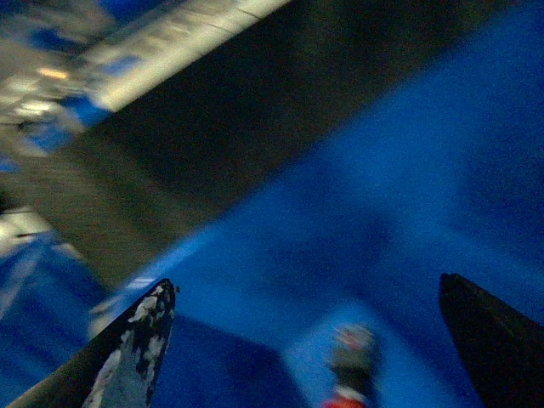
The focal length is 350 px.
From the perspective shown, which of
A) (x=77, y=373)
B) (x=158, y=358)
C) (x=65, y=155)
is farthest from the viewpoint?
(x=65, y=155)

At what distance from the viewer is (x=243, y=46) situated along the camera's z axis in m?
0.239

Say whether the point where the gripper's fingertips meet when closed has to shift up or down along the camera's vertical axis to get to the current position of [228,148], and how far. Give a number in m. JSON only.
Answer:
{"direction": "up", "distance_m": 0.068}

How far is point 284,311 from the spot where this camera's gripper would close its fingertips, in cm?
22.6

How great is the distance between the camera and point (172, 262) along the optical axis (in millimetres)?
248

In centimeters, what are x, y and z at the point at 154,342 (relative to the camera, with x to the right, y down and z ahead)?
(-3.0, 3.3, 8.3)

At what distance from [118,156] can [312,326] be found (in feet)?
0.762

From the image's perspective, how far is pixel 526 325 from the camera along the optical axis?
7.4 centimetres

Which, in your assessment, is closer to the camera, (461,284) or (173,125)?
(461,284)

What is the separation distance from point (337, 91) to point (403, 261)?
186 millimetres

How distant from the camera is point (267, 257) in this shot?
282 millimetres

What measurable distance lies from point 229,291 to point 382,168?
0.166 meters

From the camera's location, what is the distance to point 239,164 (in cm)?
26.3

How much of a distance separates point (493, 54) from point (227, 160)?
9.80 inches

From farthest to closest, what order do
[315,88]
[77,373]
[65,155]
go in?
[315,88]
[65,155]
[77,373]

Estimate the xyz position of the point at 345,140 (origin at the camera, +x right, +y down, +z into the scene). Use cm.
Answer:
(5.3, -5.4, 27.1)

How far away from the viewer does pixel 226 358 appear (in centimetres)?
30.4

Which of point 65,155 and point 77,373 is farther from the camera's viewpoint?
point 65,155

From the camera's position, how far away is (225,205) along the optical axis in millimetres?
266

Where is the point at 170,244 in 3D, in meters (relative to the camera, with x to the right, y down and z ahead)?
(-0.083, 0.027, 0.263)

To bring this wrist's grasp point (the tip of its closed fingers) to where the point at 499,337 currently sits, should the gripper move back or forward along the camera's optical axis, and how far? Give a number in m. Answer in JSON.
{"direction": "back", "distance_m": 0.024}

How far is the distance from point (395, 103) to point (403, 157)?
0.162ft

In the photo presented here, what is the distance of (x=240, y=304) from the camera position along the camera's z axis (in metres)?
0.290

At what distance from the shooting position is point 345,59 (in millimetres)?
268

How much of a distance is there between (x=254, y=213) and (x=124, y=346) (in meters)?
0.193

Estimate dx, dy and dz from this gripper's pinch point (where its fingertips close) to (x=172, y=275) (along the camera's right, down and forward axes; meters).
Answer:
(-0.087, 0.027, 0.152)

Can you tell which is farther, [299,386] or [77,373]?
[299,386]
